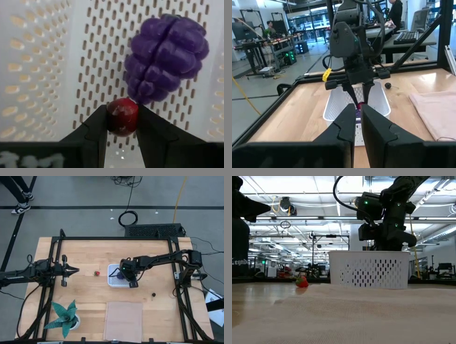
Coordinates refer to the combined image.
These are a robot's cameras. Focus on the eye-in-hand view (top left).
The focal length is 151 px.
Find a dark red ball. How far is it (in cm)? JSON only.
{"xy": [122, 116], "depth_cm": 8.9}
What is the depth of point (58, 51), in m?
0.118
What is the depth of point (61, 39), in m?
0.118
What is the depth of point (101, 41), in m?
0.130
